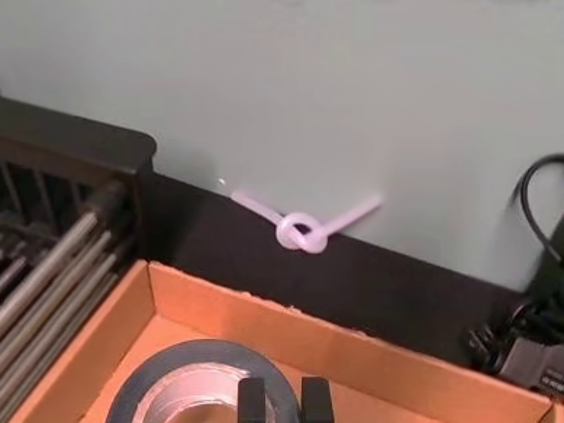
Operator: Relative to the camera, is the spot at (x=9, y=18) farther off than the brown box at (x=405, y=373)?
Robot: Yes
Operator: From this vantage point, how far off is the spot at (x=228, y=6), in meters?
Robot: Approx. 0.299 m
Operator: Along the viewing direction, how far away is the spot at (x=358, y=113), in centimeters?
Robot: Approx. 30.6 cm
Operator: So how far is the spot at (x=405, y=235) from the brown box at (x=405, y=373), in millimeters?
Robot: Approx. 104 mm
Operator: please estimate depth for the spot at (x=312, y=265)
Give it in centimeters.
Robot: Approx. 34.3 cm
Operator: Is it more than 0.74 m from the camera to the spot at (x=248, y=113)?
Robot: No
